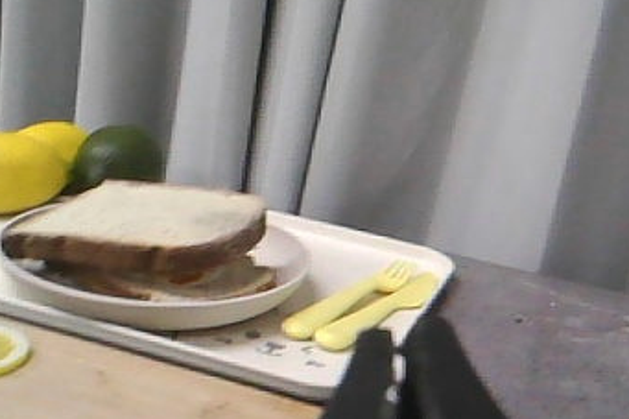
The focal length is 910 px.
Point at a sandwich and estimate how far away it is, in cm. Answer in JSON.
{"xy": [130, 239], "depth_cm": 54.2}
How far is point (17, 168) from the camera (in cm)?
66.5
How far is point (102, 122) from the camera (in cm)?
85.5
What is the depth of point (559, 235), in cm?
77.6
